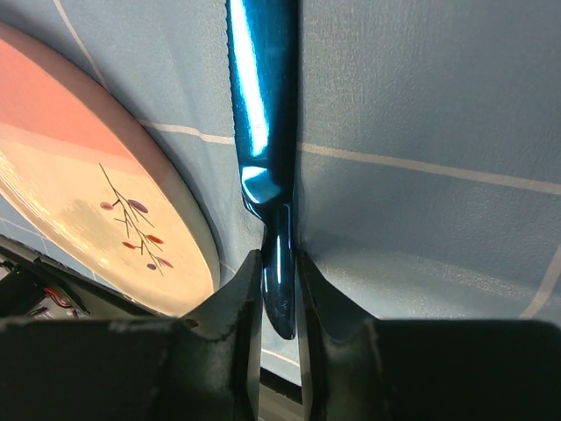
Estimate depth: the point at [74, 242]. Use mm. ~282 millimetres.
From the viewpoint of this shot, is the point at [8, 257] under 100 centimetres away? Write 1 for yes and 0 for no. 1
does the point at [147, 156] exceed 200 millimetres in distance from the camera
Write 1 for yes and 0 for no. 0
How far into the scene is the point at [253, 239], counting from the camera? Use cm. ~15.7 centimetres.
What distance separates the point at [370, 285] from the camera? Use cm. ~13.8 centimetres.
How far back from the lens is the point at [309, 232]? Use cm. ~13.5 centimetres.
